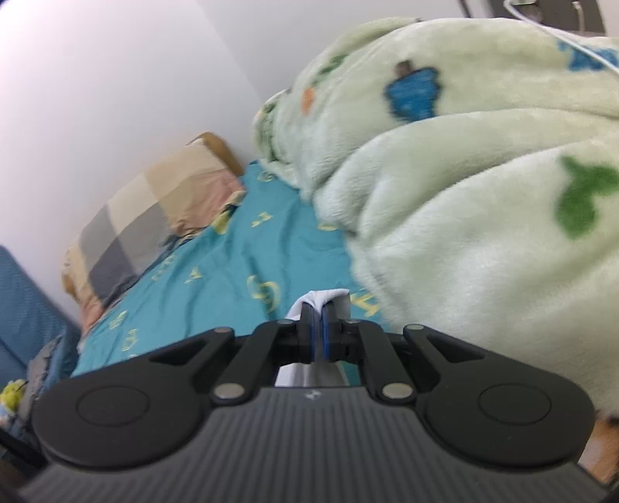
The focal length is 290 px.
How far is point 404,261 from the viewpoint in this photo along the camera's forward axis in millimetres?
154

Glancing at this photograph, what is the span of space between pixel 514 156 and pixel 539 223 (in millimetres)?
42

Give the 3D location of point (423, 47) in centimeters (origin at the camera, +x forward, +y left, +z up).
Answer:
(18.5, -8.9, 16.0)

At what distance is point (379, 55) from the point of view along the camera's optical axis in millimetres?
219

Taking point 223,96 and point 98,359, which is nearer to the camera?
point 98,359

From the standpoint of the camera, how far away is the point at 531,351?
3.19 inches

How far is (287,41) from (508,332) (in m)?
0.932

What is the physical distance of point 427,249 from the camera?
0.461ft

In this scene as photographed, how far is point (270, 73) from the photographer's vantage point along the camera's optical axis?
942 millimetres

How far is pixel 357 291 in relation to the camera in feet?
1.084

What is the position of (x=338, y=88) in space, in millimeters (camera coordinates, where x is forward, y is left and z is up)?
(254, -24, 150)

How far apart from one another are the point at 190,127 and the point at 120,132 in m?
0.298

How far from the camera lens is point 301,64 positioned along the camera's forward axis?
0.778 meters

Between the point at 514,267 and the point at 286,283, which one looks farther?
the point at 286,283

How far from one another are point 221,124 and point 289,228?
82.2 centimetres

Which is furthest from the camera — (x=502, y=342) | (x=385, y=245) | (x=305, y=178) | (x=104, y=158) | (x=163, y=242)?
(x=104, y=158)

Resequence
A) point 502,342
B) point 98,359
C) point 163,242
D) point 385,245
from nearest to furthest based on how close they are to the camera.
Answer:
1. point 502,342
2. point 385,245
3. point 98,359
4. point 163,242

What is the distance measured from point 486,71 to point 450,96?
0.035 metres

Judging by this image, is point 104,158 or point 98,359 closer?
point 98,359

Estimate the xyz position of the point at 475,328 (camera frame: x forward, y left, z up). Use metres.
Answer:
(0.109, -0.071, -0.038)

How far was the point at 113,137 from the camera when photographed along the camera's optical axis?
87.0cm

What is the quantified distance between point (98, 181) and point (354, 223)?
43.90 inches

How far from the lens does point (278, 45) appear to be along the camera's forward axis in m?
0.781
